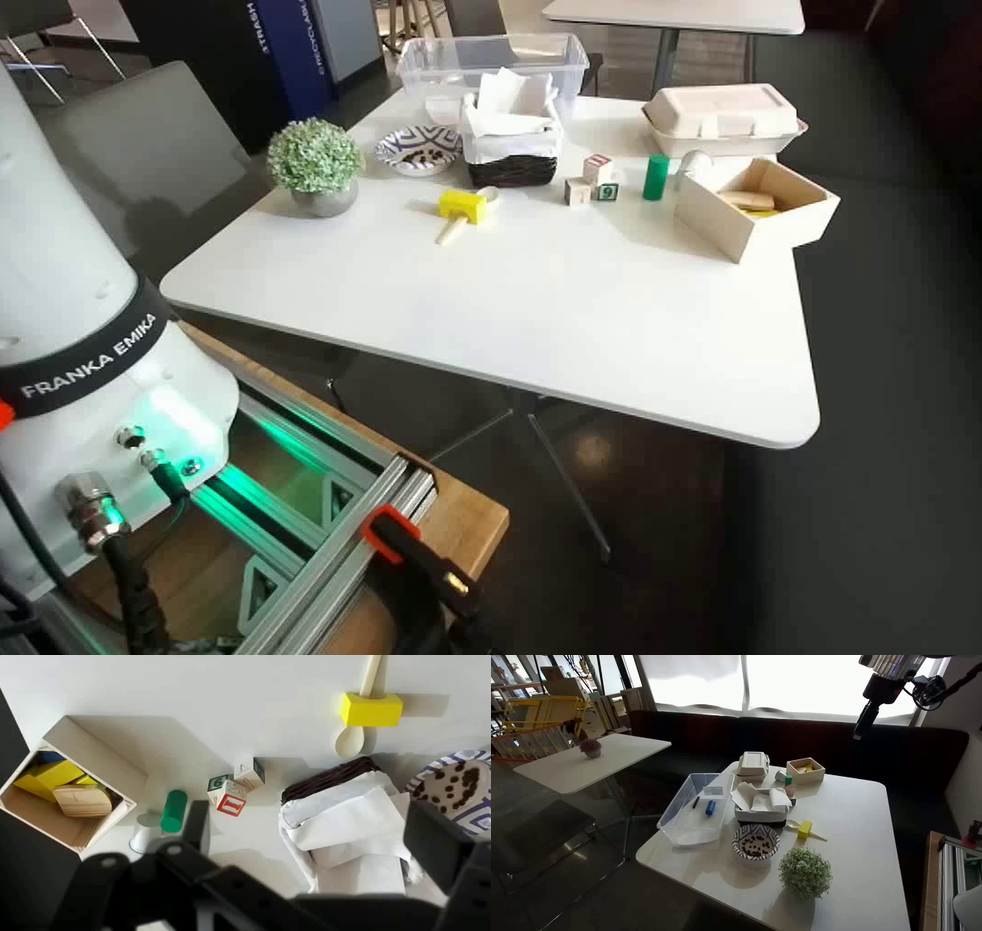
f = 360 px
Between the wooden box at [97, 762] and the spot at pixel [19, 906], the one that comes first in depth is the wooden box at [97, 762].
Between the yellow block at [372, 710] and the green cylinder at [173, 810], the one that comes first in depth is the yellow block.
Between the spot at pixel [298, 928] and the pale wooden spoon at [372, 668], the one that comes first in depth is the spot at pixel [298, 928].
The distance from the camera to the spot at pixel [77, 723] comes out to 18.1 inches.
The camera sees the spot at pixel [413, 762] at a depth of 19.1 inches.
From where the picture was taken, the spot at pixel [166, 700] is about 17.3 inches away.
